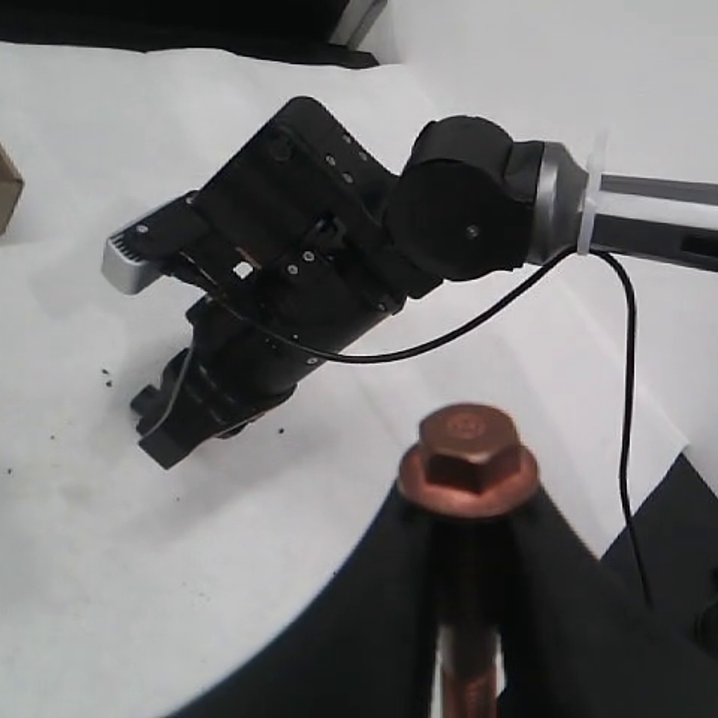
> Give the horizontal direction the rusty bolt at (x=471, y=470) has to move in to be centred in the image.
left
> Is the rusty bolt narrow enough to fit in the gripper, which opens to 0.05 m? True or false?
true
